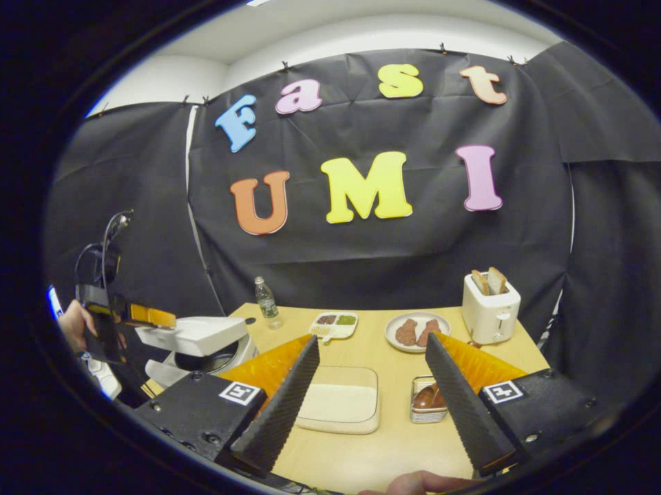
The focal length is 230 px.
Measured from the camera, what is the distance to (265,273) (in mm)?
1039

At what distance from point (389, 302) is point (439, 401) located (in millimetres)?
665

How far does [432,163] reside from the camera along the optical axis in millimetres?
768

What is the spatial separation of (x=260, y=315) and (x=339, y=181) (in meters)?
0.728

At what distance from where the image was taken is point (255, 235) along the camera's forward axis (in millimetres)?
1015

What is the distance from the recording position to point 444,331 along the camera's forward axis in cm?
55.4

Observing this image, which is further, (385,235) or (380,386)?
(385,235)

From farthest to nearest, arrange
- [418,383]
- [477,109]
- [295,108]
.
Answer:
[295,108] > [477,109] > [418,383]

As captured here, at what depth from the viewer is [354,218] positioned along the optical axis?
90.4 centimetres

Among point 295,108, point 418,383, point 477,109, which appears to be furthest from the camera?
point 295,108

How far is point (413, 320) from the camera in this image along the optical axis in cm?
66.0

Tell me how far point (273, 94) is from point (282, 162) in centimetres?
48.0

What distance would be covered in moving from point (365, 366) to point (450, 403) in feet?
1.707

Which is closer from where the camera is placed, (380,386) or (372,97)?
(380,386)

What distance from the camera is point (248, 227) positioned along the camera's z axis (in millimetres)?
1012

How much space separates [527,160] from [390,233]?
747 mm

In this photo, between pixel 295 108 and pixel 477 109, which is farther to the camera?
pixel 295 108

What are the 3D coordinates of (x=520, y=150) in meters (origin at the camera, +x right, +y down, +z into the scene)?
(0.789, -0.498, 0.595)

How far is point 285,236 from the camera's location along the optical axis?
988mm

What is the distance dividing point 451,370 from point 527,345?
60.3 centimetres

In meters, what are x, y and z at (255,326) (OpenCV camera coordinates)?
(-0.314, 0.350, 0.805)

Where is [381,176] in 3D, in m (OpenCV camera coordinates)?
(0.198, -0.332, 0.848)

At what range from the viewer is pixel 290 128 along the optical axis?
0.885 meters
